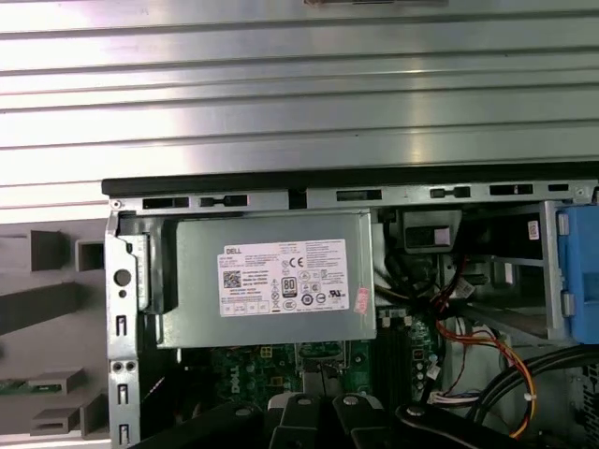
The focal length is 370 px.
The estimated width of the power supply is 76mm.
From one end to the other, the power supply is roughly 118mm.
The depth of the bare blue bracket is 215mm.
